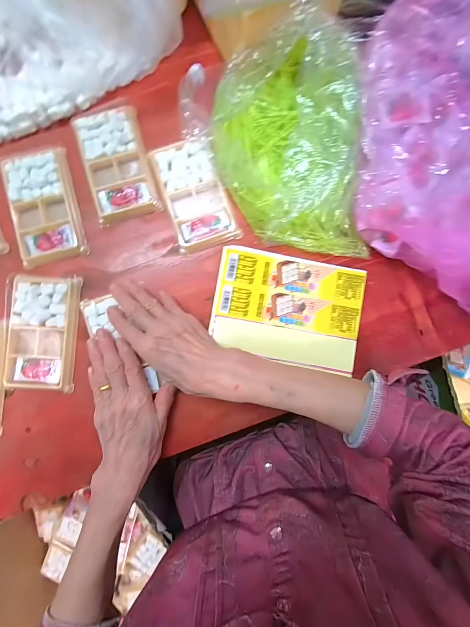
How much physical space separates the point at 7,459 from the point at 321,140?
51.4cm

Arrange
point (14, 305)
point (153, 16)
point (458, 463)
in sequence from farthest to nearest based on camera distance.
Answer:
point (14, 305), point (153, 16), point (458, 463)

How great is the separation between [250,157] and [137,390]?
0.301 meters

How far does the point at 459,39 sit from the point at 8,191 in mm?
517

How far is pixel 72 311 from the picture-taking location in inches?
12.78

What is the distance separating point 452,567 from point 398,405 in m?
0.108

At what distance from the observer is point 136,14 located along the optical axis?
274 mm

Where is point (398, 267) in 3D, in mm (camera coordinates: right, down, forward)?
(200, -56, 332)

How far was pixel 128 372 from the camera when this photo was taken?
0.304 meters

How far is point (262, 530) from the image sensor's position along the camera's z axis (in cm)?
26.9

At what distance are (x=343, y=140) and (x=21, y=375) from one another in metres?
0.451

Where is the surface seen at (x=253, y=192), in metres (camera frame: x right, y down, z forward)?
(0.022, -0.147, 0.330)

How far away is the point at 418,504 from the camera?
0.686 feet

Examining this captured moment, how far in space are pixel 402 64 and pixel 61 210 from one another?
0.409 m

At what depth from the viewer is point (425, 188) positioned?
0.935ft

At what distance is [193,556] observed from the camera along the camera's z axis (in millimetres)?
256

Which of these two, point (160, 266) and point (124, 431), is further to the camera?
point (160, 266)

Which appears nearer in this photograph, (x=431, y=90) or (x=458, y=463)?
(x=458, y=463)

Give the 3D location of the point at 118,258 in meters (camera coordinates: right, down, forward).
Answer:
(-0.145, -0.069, 0.338)

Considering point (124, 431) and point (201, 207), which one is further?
point (201, 207)

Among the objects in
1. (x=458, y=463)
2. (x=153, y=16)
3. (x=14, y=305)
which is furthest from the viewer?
(x=14, y=305)

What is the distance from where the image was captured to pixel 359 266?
334mm

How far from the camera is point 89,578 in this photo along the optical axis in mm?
266
